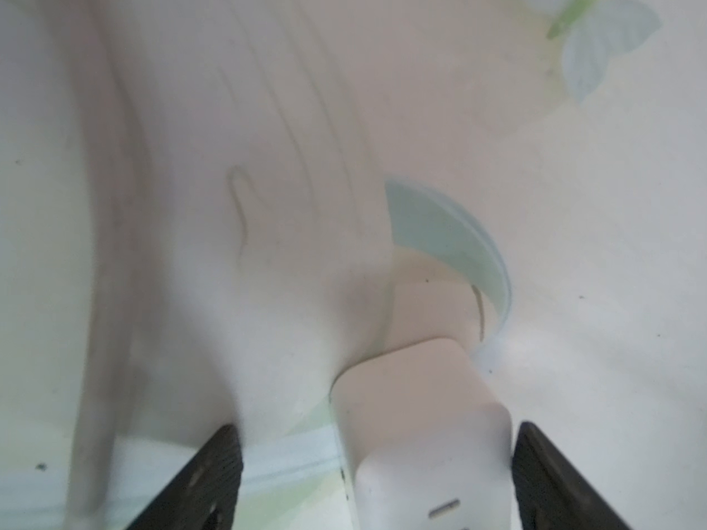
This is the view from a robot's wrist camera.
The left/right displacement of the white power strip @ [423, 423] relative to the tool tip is 1.0 centimeters to the right.
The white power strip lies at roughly 8.5 centimeters from the camera.
